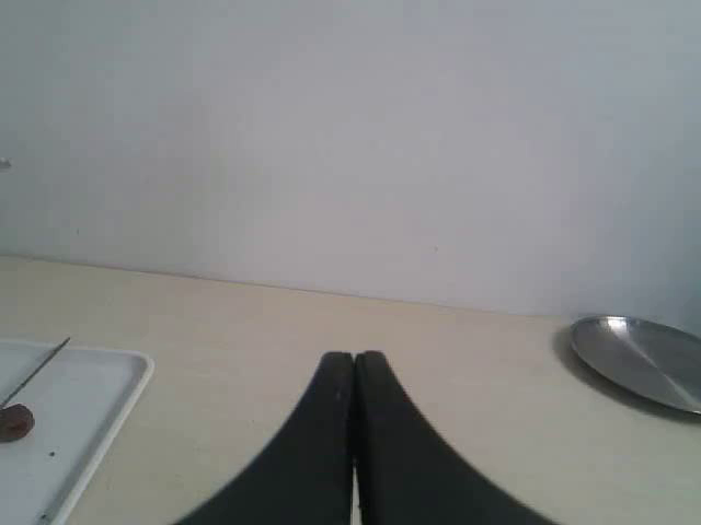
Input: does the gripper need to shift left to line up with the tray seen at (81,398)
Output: yes
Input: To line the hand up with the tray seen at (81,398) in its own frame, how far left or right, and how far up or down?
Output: Move 21.8 cm to the left and 20.5 cm down.
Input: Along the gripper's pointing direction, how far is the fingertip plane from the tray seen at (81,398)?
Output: Something like 27.6 cm.
